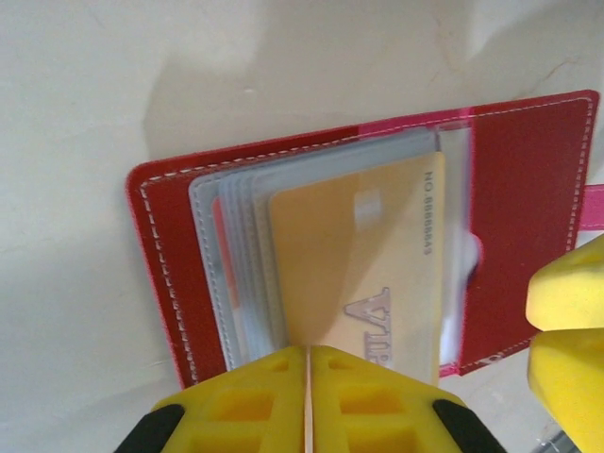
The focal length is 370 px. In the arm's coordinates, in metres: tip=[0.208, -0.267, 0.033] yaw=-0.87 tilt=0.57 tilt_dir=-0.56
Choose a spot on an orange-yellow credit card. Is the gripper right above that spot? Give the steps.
Orange-yellow credit card: pixel (330, 255)
Spot straight below the gripper: (278, 333)
Error right in the image ≈ 0.008 m
Error up in the image ≈ 0.027 m
Image right, in the arm's axes = (cos(yaw), sin(yaw)) = (cos(-0.87), sin(-0.87)) = (0.645, -0.764)
Image up, in the arm's axes = (-sin(yaw), cos(yaw)) = (0.764, 0.645)
Move = error right × image right + error up × image up = 0.008 × (0.645, -0.764) + 0.027 × (0.764, 0.645) = (0.026, 0.011) m
Goal = tip + move = (0.208, -0.267) + (0.026, 0.011) = (0.234, -0.256) m
Length of the move = √(0.026² + 0.011²) = 0.028 m
Lined up (within 0.02 m)? 0.028 ≥ 0.02, so no
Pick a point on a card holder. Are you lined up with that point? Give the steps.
Card holder: pixel (528, 189)
Spot straight below the gripper: (278, 333)
Error right in the image ≈ 0.099 m
Error up in the image ≈ 0.033 m
Image right, in the arm's axes = (cos(yaw), sin(yaw)) = (cos(-0.87), sin(-0.87)) = (0.645, -0.764)
Image up, in the arm's axes = (-sin(yaw), cos(yaw)) = (0.764, 0.645)
Move = error right × image right + error up × image up = 0.099 × (0.645, -0.764) + 0.033 × (0.764, 0.645) = (0.089, -0.054) m
Goal = tip + move = (0.208, -0.267) + (0.089, -0.054) = (0.297, -0.321) m
Length of the move = √(0.089² + (-0.054)²) = 0.104 m
Lined up (within 0.02 m)? 0.104 ≥ 0.02, so no
